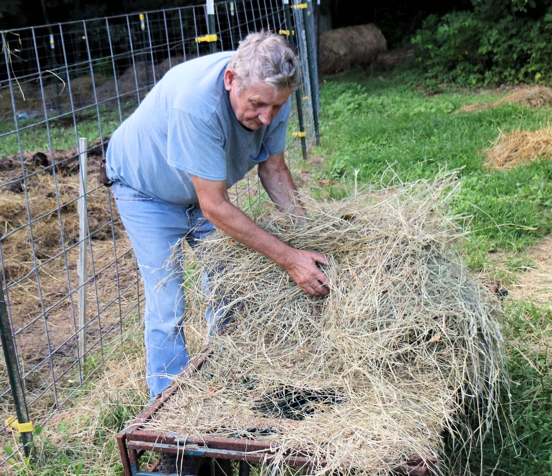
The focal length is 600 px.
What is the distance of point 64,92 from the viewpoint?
1176 centimetres

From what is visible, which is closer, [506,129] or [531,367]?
[531,367]

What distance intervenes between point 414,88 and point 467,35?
120 cm

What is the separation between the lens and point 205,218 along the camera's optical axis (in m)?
2.74

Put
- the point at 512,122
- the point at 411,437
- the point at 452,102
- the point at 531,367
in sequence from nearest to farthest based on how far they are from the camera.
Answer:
the point at 411,437, the point at 531,367, the point at 512,122, the point at 452,102

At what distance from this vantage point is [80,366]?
3.19m

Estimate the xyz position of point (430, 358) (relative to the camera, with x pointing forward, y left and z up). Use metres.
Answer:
(2.04, -0.53, -0.41)

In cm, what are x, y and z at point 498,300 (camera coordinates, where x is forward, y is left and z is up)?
(264, -99, -28)

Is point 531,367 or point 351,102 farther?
point 351,102

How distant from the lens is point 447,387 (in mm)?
1990

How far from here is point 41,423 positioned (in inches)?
114

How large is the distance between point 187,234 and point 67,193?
3337mm

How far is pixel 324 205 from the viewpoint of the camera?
263 cm

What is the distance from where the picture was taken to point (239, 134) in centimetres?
241

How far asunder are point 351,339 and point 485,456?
2.67ft

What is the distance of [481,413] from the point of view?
238 centimetres

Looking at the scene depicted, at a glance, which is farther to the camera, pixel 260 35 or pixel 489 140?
pixel 489 140

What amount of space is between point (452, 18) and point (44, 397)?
931 cm

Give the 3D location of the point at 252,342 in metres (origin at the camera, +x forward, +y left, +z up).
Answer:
(2.34, 0.09, -0.41)

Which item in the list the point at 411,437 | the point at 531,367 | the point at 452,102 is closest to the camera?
the point at 411,437

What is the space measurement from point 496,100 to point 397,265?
7.11 m

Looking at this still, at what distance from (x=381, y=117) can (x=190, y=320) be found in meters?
6.12

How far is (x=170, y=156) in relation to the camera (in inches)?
88.0
